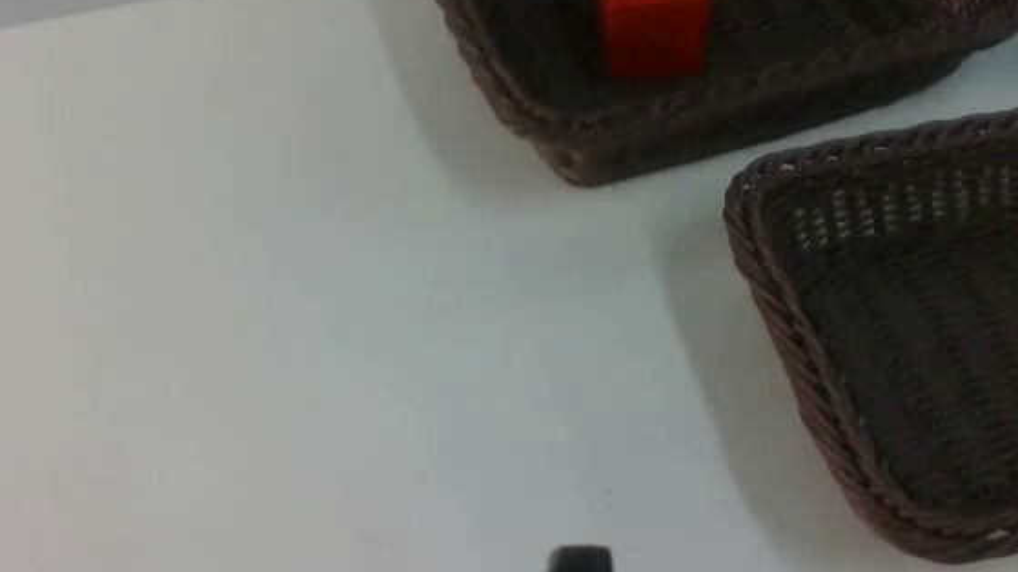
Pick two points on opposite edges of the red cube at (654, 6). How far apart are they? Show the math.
Actual span ≈ 5.2 cm
Edge pixels: (602, 11), (709, 1)
Span in the image = √((709 - 602)² + (11 - 1)²) = 107 px
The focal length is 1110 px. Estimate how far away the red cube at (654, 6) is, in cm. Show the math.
Depth = focal length × actual span / span in the image = 1110 × 5.2 / 107 = 53.9 cm
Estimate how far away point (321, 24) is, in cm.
61.5
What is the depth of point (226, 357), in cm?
49.2
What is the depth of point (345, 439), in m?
0.472
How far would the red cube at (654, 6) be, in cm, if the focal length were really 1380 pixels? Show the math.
Depth = focal length × actual span / span in the image = 1380 × 5.2 / 107 = 67.1 cm
